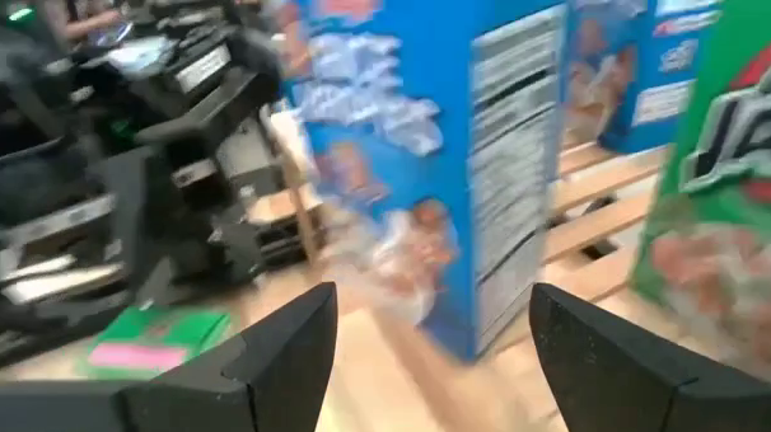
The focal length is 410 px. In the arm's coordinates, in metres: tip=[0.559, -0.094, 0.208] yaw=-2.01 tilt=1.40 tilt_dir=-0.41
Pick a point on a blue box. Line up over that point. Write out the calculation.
Blue box: pixel (465, 165)
Going straight down, the gripper lands at: (449, 401)
Error right in the image ≈ 0.009 m
Error up in the image ≈ 0.000 m
Image right, in the arm's axes = (cos(yaw), sin(yaw)) = (cos(-2.01), sin(-2.01)) = (-0.425, -0.905)
Image up, in the arm's axes = (-sin(yaw), cos(yaw)) = (0.905, -0.425)
Move = error right * image right + error up * image up = 0.009 * (-0.425, -0.905) + 0.000 * (0.905, -0.425) = (-0.004, -0.008) m
New position = tip + move = (0.559, -0.094) + (-0.004, -0.008) = (0.555, -0.102) m
Length of the move = sqrt((-0.004)^2 + (-0.008)^2) = 0.009 m
Lined up to begin with (within 0.02 m)? 0.009 < 0.02, so yes
